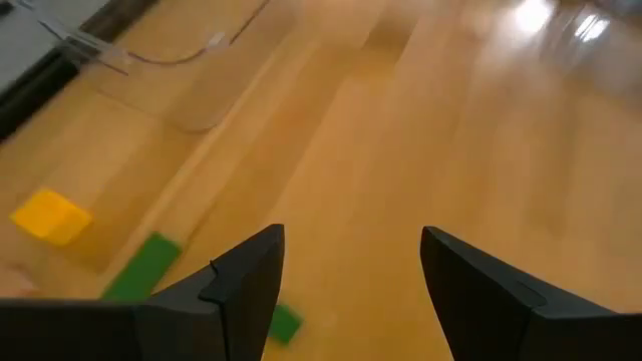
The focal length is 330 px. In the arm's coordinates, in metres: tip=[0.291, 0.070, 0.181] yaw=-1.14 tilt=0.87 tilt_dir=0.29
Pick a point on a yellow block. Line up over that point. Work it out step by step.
Yellow block: pixel (50, 217)
Spot straight below the gripper: (300, 314)
Error right in the image ≈ -0.201 m
Error up in the image ≈ 0.063 m
Image right, in the arm's axes = (cos(yaw), sin(yaw)) = (cos(-1.14), sin(-1.14)) = (0.418, -0.909)
Image up, in the arm's axes = (-sin(yaw), cos(yaw)) = (0.909, 0.418)
Move = error right × image right + error up × image up = -0.201 × (0.418, -0.909) + 0.063 × (0.909, 0.418) = (-0.027, 0.209) m
Goal = tip + move = (0.291, 0.070) + (-0.027, 0.209) = (0.264, 0.279) m
Distance to move = √((-0.027)² + 0.209²) = 0.211 m
Already lined up (within 0.02 m)? 0.211 ≥ 0.02, so no
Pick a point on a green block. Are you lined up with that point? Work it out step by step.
Green block: pixel (136, 280)
Spot straight below the gripper: (300, 314)
Error right in the image ≈ -0.135 m
Error up in the image ≈ 0.022 m
Image right, in the arm's axes = (cos(yaw), sin(yaw)) = (cos(-1.14), sin(-1.14)) = (0.418, -0.909)
Image up, in the arm's axes = (-sin(yaw), cos(yaw)) = (0.909, 0.418)
Move = error right × image right + error up × image up = -0.135 × (0.418, -0.909) + 0.022 × (0.909, 0.418) = (-0.036, 0.132) m
Goal = tip + move = (0.291, 0.070) + (-0.036, 0.132) = (0.255, 0.202) m
Distance to move = √((-0.036)² + 0.132²) = 0.137 m
Lined up (within 0.02 m)? 0.137 ≥ 0.02, so no
